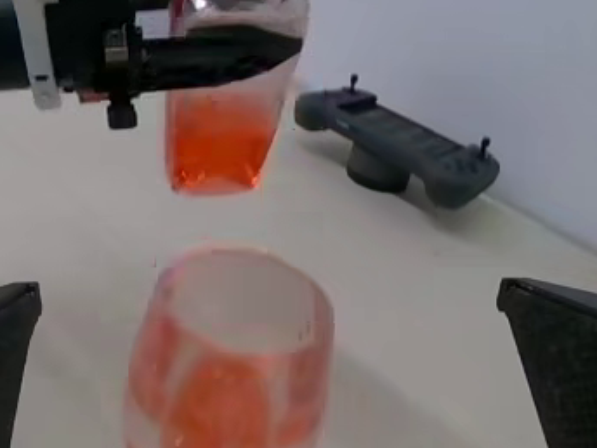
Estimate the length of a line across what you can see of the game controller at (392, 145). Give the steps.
Physical size ≈ 20.2 cm
Edge pixels: (296, 100), (484, 189)
Size in pixels = √((484 − 296)² + (189 − 100)²) = 208 px
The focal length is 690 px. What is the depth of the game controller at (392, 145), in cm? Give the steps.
Distance = focal length × physical size / size in pixels = 690 × 20.2 / 208 = 67.0 cm
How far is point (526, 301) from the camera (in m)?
0.098
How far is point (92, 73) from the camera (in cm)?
27.5
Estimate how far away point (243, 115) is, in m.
0.311
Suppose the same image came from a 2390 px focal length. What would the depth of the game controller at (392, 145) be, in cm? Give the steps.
Distance = focal length × physical size / size in pixels = 2390 × 20.2 / 208 = 232.1 cm
